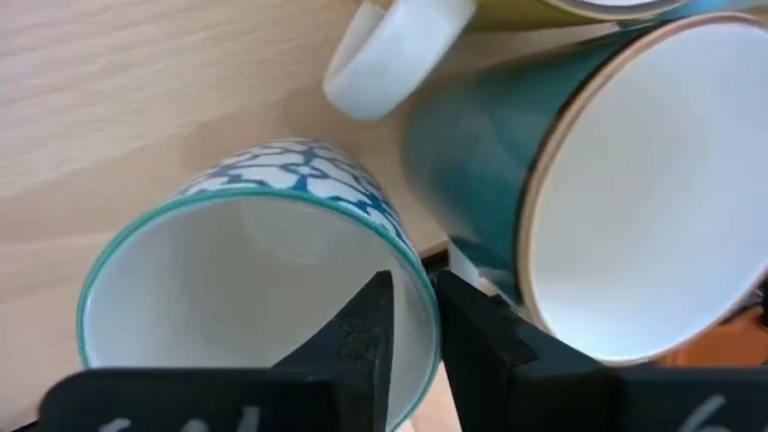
Q: you're the gripper. is the teal mug at column 576, row 180 less than 10 centimeters from your fingertips?
A: Yes.
